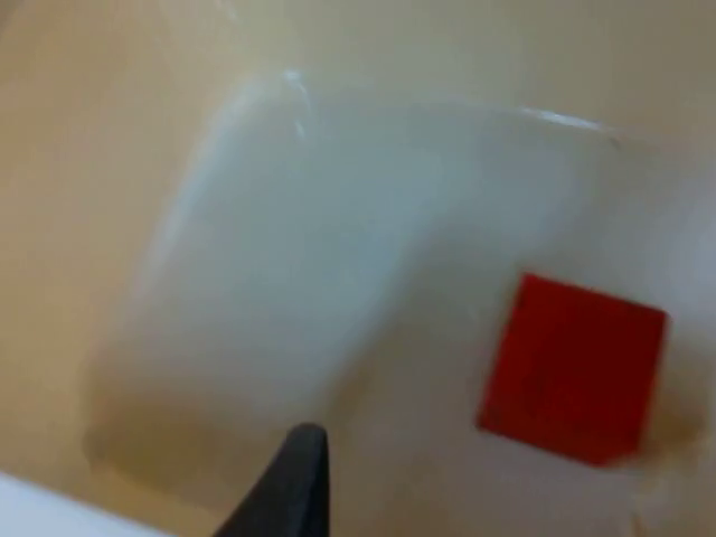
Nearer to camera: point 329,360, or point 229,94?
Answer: point 329,360
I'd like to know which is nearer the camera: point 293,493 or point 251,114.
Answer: point 293,493
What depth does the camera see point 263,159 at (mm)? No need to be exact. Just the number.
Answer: 328
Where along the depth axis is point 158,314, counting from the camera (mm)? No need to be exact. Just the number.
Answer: 298
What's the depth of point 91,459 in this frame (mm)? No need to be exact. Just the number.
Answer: 274
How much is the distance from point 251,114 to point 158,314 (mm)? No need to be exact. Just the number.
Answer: 110
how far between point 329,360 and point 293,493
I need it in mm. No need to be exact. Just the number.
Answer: 193
